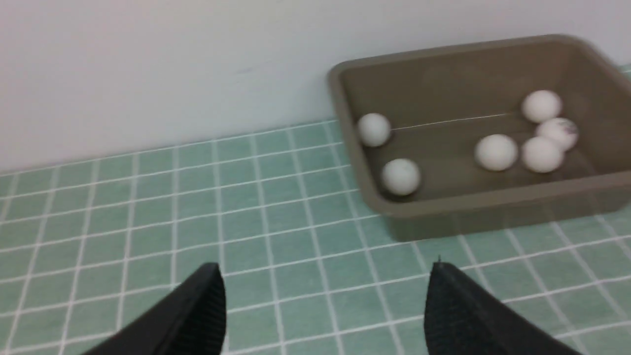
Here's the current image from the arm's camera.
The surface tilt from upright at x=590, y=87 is 9 degrees.
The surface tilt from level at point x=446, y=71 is 80 degrees.
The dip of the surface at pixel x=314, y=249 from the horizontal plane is 0 degrees.
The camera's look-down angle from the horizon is 49 degrees.
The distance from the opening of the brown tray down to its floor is 10 cm.
